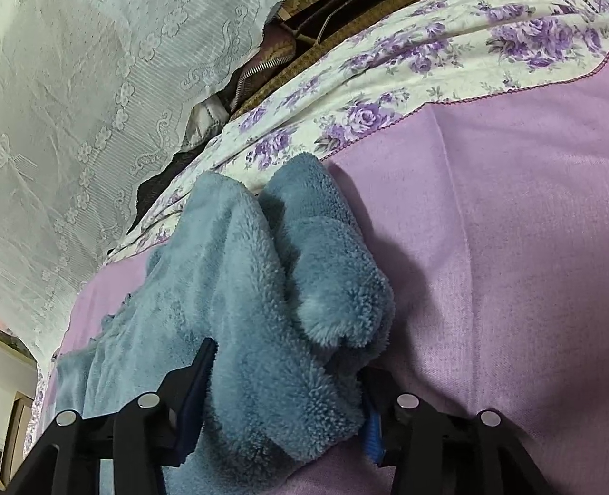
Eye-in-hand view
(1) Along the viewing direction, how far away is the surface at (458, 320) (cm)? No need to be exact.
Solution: Around 9 cm
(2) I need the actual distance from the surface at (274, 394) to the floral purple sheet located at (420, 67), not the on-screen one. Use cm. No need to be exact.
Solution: Around 22 cm
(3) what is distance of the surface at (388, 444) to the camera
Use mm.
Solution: Around 61 mm
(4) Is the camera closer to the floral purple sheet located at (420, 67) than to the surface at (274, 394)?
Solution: Nope
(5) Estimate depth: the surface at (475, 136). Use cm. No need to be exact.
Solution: Around 12 cm
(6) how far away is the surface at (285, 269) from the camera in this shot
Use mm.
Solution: Around 107 mm
